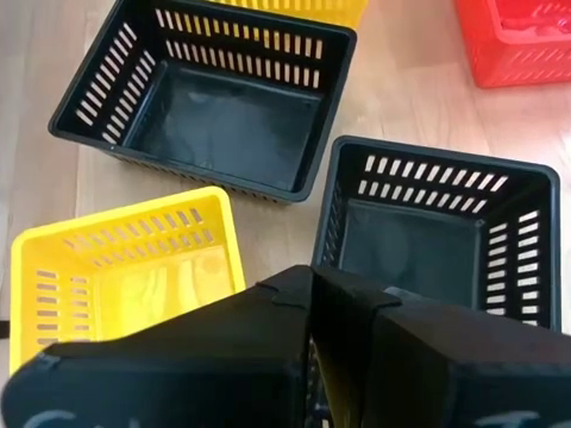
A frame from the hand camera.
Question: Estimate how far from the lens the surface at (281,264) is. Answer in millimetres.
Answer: About 237 millimetres.

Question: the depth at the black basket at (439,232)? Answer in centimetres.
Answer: About 23.8 centimetres.

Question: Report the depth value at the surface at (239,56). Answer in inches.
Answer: About 10.4 inches.

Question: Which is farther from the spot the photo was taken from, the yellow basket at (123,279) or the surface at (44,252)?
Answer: The yellow basket at (123,279).

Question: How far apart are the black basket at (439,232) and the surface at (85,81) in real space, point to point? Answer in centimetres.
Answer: About 23.3 centimetres.

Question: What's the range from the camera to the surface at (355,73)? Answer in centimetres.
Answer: About 27.9 centimetres.

